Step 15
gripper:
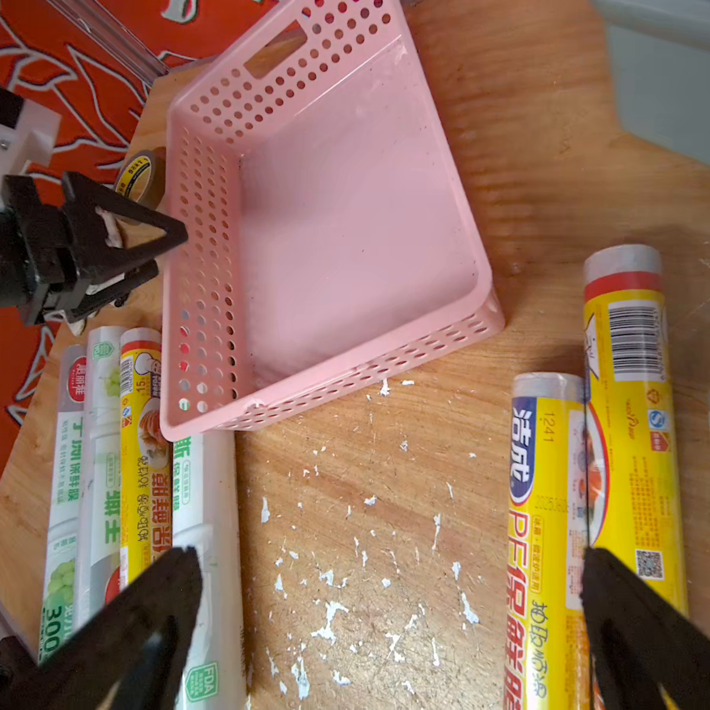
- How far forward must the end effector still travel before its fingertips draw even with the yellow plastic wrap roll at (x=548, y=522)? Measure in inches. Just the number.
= 3.3
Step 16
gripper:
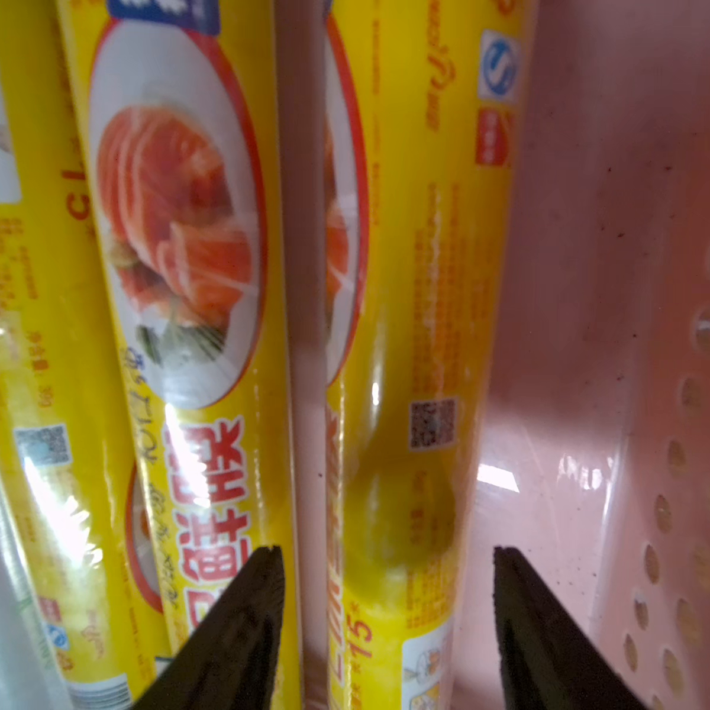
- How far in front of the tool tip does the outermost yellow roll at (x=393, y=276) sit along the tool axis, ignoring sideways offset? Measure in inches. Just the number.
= 0.3
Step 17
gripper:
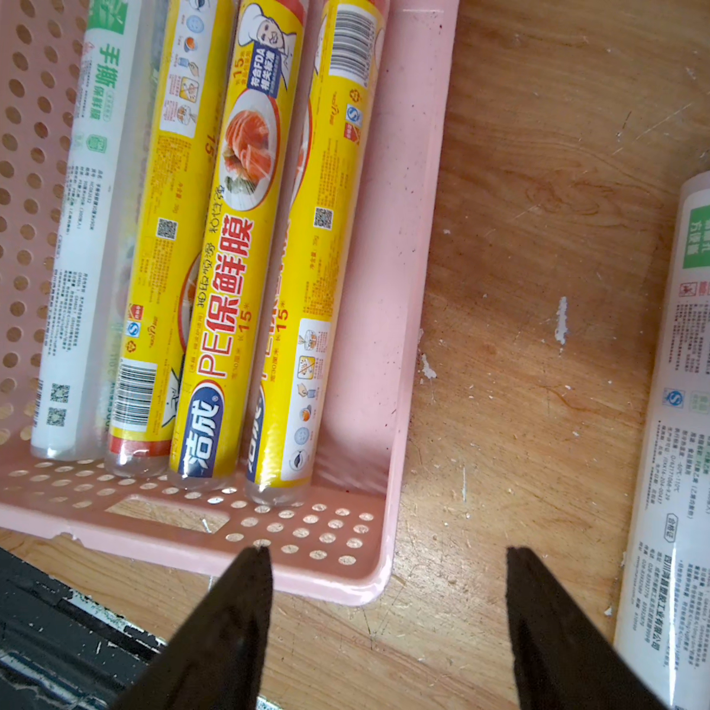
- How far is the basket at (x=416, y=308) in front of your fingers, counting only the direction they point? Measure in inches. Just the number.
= 4.4
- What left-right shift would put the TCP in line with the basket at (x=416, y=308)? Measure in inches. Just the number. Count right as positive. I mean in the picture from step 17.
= 0.3
